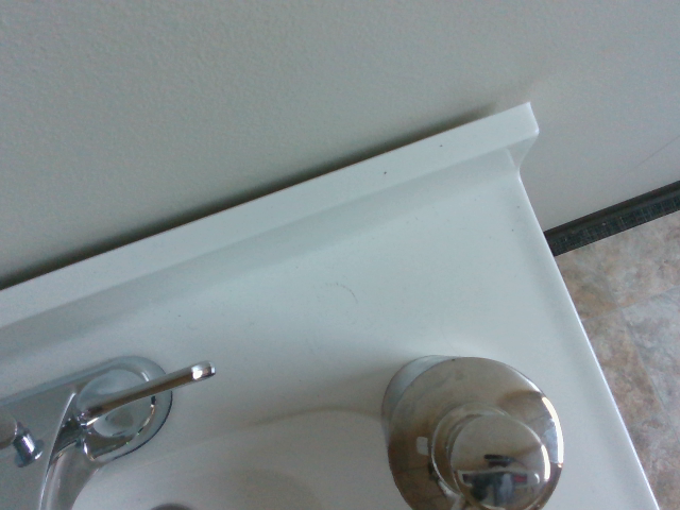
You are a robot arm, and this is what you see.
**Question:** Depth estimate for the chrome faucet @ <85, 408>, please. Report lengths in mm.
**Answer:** I'd say 310 mm.

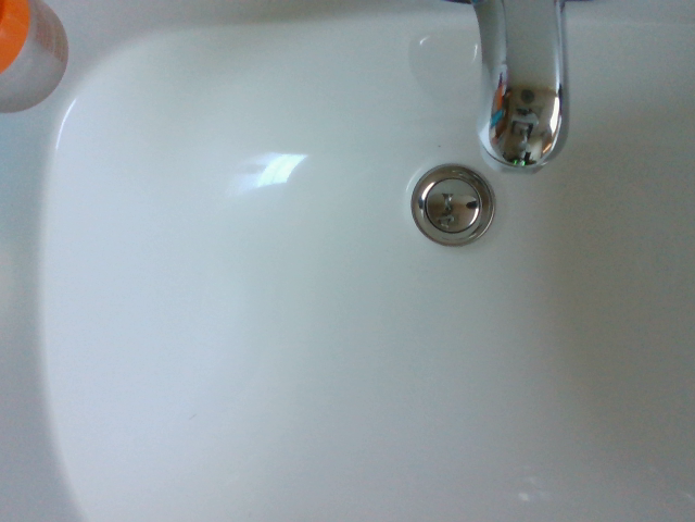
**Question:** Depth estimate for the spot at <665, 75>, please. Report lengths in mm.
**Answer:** I'd say 294 mm.

